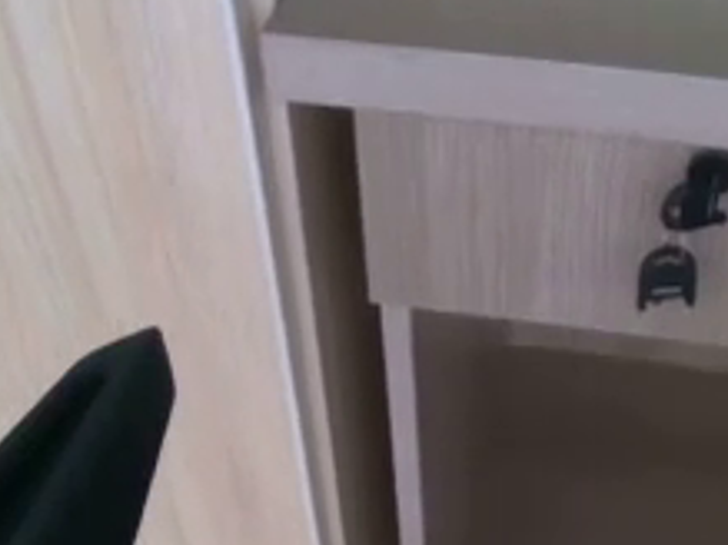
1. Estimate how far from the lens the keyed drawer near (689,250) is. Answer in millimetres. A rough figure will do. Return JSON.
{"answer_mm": 460}
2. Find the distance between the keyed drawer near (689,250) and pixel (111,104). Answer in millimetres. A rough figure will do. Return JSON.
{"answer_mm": 249}
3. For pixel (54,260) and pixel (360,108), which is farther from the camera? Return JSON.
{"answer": "pixel (54,260)"}
